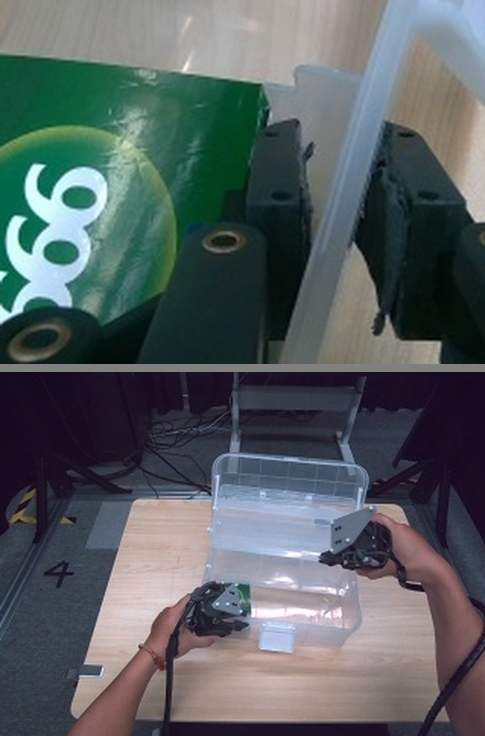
Please tell me the depth of the green box near (66, 237) as seen from the camera. Answer: 0.109 metres
What is the depth value of point (249, 107)? Answer: 0.098 metres
Which is closer: point (24, 40), point (28, 182)? Answer: Point (28, 182)
Measured from the camera, is point (219, 216) farther than point (71, 98)? Answer yes or no. Answer: No
Is the camera more than 0.06 metres away from point (400, 5)? Answer yes or no. Answer: Yes
